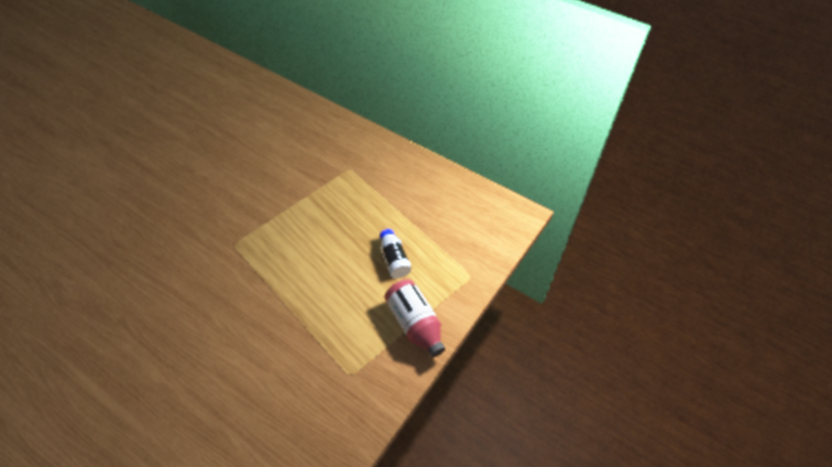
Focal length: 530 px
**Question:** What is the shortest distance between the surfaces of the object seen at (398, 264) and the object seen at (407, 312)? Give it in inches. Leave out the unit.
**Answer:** 1.5

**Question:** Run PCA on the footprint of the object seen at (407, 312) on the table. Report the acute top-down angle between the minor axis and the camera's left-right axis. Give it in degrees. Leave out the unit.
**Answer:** 27

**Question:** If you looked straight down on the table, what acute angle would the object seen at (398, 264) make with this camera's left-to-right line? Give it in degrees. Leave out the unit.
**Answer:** 71

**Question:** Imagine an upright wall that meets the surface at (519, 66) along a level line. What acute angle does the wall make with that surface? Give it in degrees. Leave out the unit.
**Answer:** 0

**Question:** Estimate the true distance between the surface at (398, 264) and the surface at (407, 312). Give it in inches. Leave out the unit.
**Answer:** 4.6

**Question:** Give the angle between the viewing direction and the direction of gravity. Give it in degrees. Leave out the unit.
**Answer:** 36

